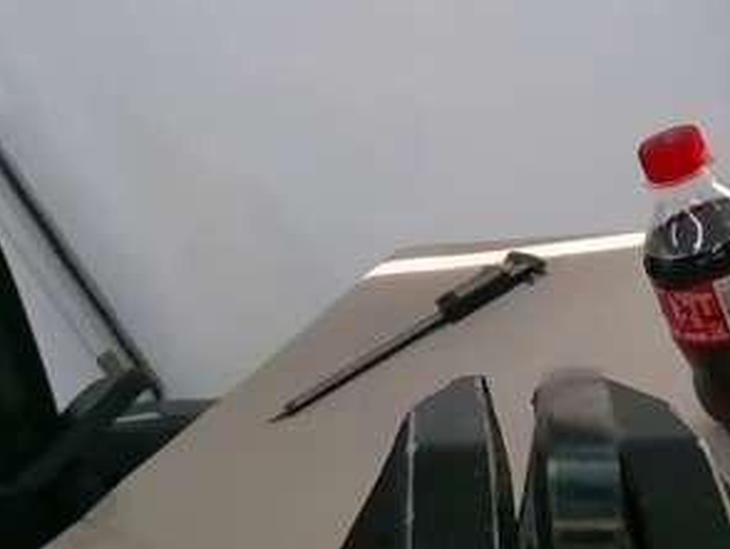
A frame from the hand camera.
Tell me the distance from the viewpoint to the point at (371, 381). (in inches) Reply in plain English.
That's 27.4 inches.
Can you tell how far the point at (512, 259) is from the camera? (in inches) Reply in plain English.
29.8 inches.
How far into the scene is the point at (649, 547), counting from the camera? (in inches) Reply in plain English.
Somewhere near 2.6 inches.
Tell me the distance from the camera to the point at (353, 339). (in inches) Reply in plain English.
30.4 inches from the camera.
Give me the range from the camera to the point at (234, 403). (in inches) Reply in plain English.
Close to 30.7 inches.
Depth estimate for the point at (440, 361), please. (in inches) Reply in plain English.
26.4 inches from the camera.
